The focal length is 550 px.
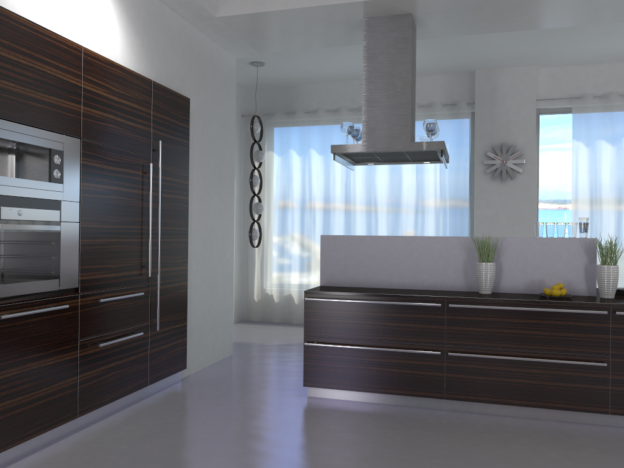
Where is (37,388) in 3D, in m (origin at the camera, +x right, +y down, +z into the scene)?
(-1.60, 0.90, 3.22)

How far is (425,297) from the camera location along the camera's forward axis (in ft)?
13.5

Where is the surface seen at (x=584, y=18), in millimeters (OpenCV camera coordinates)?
(2362, -1864, 4762)

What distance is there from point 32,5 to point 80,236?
140 cm

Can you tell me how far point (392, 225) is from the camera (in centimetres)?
758

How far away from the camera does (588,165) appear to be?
6878mm

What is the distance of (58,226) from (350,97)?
5325 millimetres

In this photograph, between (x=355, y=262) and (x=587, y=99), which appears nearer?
(x=355, y=262)

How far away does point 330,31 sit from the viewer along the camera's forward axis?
5.13m

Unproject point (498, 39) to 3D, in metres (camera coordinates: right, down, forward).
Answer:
(2.08, -2.16, 6.11)

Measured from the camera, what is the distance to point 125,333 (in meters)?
4.02

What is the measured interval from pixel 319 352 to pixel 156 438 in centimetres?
140

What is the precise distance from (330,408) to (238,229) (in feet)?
14.6

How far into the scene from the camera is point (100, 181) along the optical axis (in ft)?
12.3

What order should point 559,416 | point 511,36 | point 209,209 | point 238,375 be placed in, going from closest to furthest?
point 559,416 → point 238,375 → point 209,209 → point 511,36

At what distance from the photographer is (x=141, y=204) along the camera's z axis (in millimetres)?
4196

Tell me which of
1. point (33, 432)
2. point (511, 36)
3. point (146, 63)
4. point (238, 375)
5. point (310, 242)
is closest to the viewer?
point (33, 432)

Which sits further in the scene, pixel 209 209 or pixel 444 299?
pixel 209 209

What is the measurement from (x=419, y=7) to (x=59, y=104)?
9.58 ft

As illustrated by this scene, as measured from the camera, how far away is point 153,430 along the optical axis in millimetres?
3623

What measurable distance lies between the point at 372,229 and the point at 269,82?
2.59m

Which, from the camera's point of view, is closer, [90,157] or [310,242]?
[90,157]

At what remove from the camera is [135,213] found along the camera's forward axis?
413 centimetres
